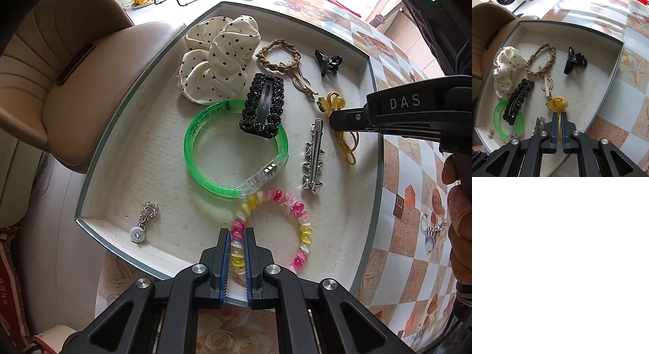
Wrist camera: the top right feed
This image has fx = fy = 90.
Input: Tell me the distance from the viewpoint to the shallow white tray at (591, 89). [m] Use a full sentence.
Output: Measured from the camera, the shallow white tray at (591, 89) is 0.124 m away.
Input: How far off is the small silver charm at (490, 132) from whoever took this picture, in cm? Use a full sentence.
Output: From the viewpoint of this photo, the small silver charm at (490, 132) is 16.5 cm away.
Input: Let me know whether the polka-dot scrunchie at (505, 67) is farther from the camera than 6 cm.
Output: Yes
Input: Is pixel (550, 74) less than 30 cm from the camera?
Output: Yes
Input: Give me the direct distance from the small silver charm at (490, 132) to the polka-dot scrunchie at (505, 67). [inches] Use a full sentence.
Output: The polka-dot scrunchie at (505, 67) lies at a distance from the small silver charm at (490, 132) of about 7.1 in.
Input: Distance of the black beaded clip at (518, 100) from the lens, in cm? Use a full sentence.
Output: In camera coordinates, the black beaded clip at (518, 100) has a depth of 13.3 cm.
